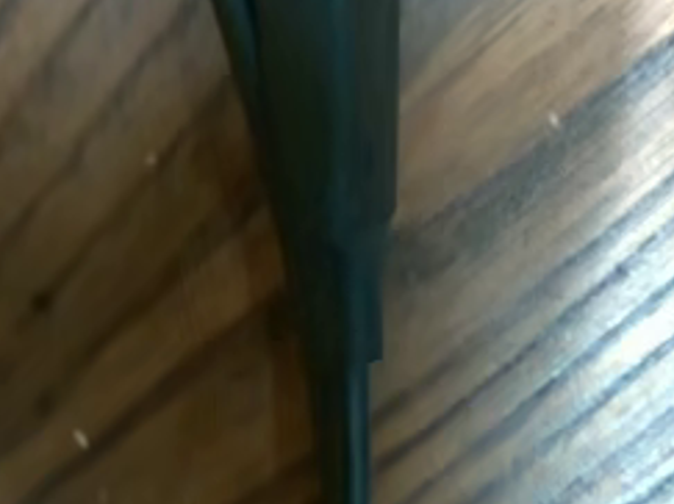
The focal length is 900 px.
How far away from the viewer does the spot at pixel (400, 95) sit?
About 82mm.
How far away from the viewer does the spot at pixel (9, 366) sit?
About 88mm.
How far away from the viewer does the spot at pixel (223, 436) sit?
About 89mm.
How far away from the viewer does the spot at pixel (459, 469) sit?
About 90mm.
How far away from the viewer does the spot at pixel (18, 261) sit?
About 85mm.
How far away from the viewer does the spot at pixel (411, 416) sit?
About 89mm.
